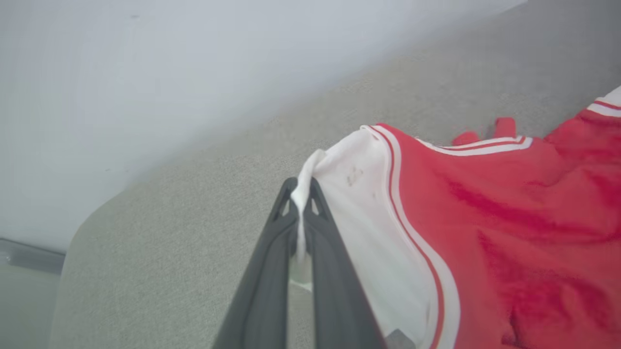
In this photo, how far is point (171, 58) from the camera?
415mm

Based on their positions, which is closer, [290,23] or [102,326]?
[102,326]

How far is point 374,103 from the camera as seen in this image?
35.4cm

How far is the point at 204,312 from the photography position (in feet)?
0.79

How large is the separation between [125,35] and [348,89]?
0.37 meters

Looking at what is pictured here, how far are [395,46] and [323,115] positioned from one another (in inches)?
14.41

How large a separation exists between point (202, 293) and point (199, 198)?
0.13 meters

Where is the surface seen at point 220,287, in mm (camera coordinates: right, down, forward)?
(-97, 131, 252)

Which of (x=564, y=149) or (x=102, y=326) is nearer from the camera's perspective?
(x=564, y=149)

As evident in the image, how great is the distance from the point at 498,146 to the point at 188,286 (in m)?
0.37

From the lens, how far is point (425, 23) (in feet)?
1.86

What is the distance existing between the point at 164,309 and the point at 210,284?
59mm

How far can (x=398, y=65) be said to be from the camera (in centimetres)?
39.6

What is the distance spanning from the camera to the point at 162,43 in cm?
39.2

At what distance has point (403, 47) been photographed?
0.59 meters

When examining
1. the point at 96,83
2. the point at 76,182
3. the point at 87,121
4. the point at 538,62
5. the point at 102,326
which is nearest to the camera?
the point at 102,326

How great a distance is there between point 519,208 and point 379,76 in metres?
0.28

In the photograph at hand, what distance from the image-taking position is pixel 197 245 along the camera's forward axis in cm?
28.7

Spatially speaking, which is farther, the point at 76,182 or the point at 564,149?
the point at 76,182

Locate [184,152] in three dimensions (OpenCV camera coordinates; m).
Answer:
(-0.307, -0.033, 0.574)

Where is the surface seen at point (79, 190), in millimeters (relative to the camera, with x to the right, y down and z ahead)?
(-544, 57, 536)

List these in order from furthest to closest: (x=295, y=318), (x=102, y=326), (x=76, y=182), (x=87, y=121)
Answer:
(x=76, y=182)
(x=87, y=121)
(x=102, y=326)
(x=295, y=318)

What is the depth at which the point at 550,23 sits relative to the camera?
0.38 meters
